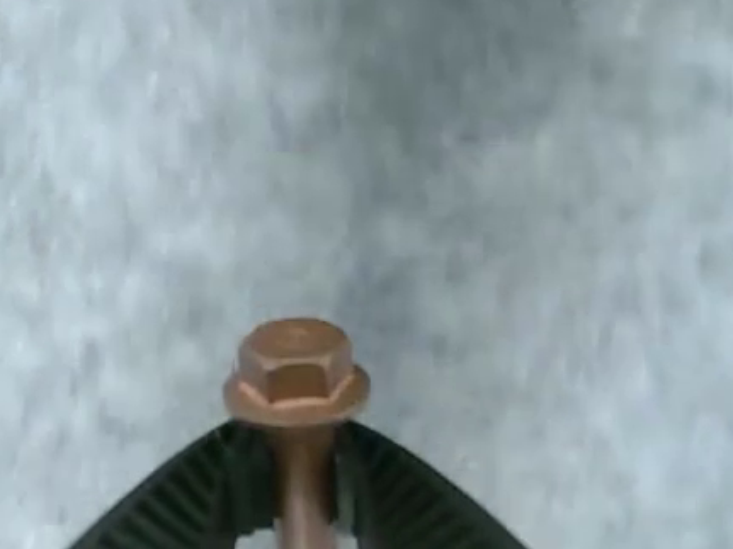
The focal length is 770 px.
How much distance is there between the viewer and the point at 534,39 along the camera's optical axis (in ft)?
0.559

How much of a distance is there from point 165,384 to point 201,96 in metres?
0.072

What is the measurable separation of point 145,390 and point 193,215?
4.8 centimetres

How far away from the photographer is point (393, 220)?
182 millimetres

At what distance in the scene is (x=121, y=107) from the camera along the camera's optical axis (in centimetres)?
16.9

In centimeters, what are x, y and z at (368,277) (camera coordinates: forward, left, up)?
(18.6, 0.0, -0.1)

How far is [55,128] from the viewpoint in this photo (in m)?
0.170

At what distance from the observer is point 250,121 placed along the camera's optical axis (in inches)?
6.78

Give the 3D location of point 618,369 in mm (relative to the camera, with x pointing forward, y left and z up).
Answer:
(200, -65, -25)

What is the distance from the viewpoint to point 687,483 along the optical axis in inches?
8.37

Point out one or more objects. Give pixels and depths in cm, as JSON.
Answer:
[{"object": "copper bolt", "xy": [295, 393], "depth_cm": 11.1}]

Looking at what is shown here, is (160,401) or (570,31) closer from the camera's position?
(570,31)

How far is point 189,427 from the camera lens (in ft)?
0.645

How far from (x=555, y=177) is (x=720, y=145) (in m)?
0.038

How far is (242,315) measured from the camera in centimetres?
18.7

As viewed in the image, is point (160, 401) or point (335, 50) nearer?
point (335, 50)

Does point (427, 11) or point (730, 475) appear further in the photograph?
point (730, 475)

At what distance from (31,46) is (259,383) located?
0.101 metres
